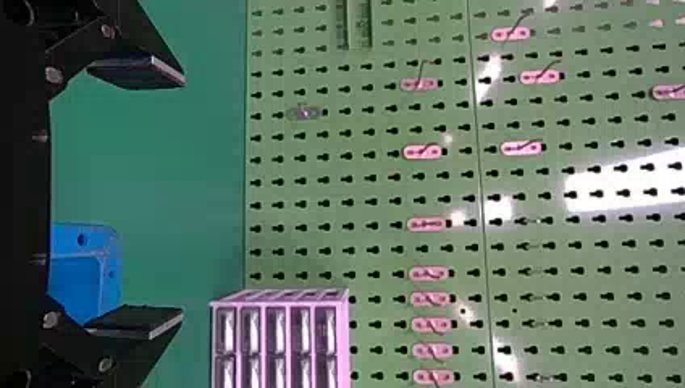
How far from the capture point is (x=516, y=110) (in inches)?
28.33

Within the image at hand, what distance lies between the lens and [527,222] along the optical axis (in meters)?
0.70

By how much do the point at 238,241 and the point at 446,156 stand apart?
0.46 m

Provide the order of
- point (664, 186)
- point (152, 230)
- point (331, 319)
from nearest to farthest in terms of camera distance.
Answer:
point (152, 230), point (331, 319), point (664, 186)

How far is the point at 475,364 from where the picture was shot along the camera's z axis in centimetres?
67.5

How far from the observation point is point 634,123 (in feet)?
2.28

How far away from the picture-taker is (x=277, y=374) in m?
0.56

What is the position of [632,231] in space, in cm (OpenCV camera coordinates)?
(56.7, 6.9, 67.3)

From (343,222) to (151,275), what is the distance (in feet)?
1.26

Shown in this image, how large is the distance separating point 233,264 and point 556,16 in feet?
2.77

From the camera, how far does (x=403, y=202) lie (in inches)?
28.38

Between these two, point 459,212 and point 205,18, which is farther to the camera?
point 459,212

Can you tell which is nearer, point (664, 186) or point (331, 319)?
point (331, 319)

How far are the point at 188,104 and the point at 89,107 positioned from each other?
19.6 cm

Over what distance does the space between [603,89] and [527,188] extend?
25.8cm

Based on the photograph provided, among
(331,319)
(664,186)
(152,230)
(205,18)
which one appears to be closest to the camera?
(152,230)

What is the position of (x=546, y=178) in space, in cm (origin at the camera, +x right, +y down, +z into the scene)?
(41.4, -3.6, 69.9)

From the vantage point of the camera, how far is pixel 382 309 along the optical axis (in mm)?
703

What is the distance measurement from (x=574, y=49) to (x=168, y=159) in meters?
0.81

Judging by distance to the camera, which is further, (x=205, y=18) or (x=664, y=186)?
(x=664, y=186)

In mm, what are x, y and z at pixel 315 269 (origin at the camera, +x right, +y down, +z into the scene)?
(-54, 151, 724)

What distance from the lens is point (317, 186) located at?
742 millimetres

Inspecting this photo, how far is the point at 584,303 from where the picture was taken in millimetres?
668
